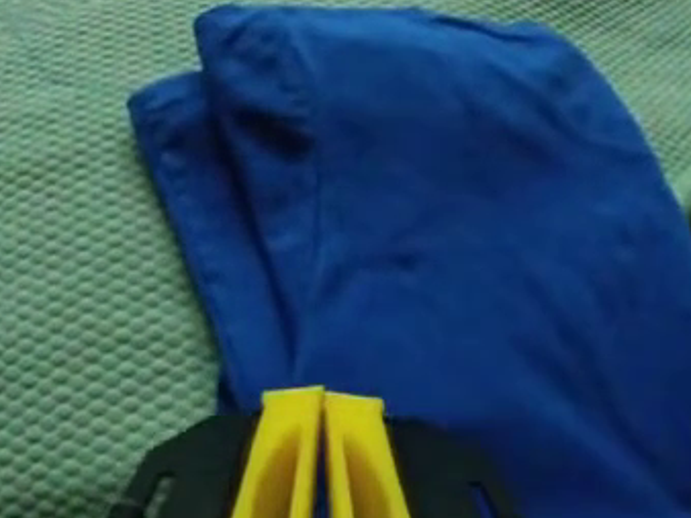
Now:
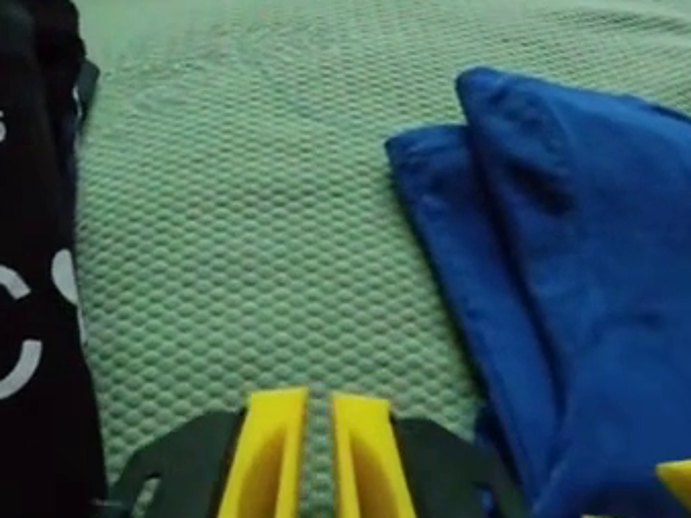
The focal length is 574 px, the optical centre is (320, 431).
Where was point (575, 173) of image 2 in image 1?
[316, 109]
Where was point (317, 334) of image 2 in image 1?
[58, 319]
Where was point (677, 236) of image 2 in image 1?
[443, 163]
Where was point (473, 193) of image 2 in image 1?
[210, 145]
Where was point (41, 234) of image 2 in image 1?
out of view
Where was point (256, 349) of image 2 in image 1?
[1, 342]
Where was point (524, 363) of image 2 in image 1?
[258, 324]
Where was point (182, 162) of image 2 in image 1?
out of view
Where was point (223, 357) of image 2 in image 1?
out of view
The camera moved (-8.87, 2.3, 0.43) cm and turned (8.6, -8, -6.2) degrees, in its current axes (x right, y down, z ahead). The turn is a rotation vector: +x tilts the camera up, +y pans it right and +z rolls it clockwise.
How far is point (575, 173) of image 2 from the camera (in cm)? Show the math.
Match in image 1: (316, 109)
Lens distortion: too large to triangulate
Depth by eye: about 28.1 cm
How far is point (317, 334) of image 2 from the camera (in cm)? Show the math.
Match in image 1: (58, 319)
Lens distortion: too large to triangulate
Depth by eye: about 29.1 cm
